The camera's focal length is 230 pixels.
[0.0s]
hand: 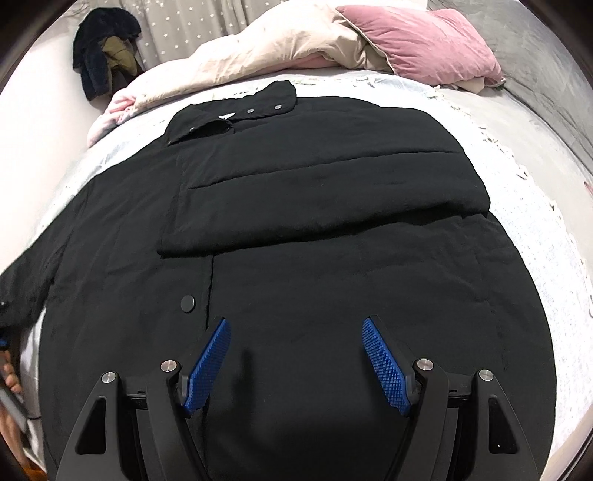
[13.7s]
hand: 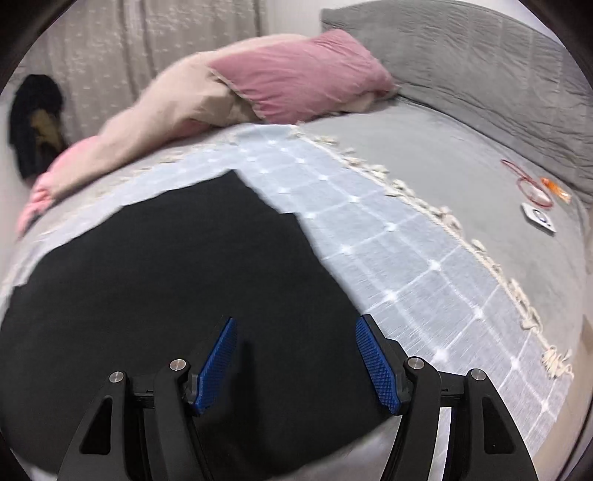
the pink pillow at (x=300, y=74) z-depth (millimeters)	502
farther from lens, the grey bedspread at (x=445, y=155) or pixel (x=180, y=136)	pixel (x=180, y=136)
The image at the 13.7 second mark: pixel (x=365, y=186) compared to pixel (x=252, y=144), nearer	pixel (x=365, y=186)
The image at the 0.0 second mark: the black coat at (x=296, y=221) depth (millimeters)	184
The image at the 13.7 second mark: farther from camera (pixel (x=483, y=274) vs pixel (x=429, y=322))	pixel (x=483, y=274)
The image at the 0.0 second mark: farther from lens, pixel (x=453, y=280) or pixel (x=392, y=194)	pixel (x=392, y=194)
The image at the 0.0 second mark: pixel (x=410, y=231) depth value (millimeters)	173
